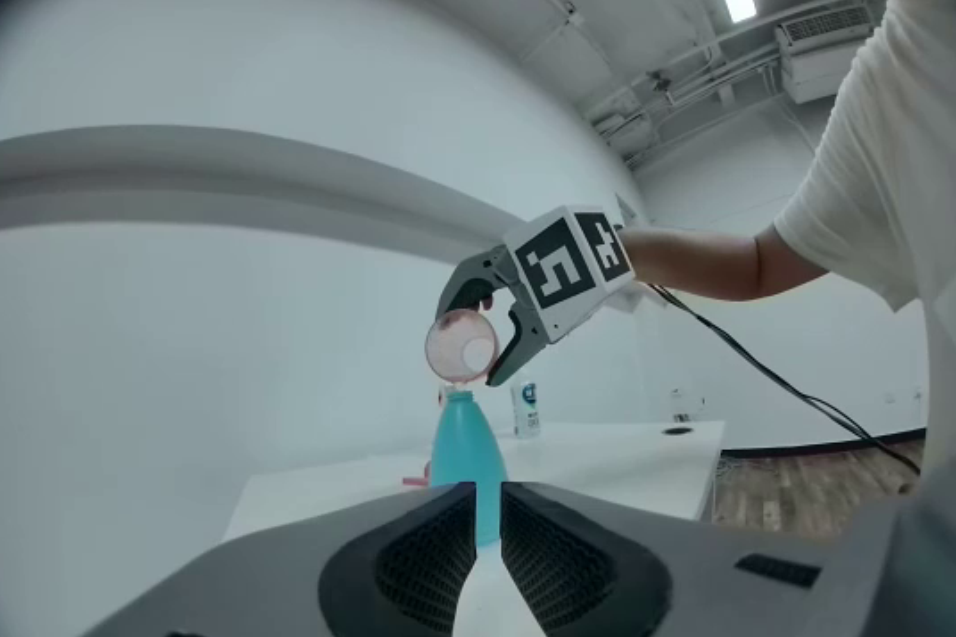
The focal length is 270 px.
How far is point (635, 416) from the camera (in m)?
1.69
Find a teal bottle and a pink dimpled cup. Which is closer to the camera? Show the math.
Teal bottle: pixel (466, 454), depth ≈ 22.5 cm
Pink dimpled cup: pixel (462, 339), depth ≈ 27.9 cm
Compare the depths: 22.5 < 27.9
Closer: teal bottle
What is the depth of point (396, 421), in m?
0.69
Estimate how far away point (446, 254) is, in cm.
90.1
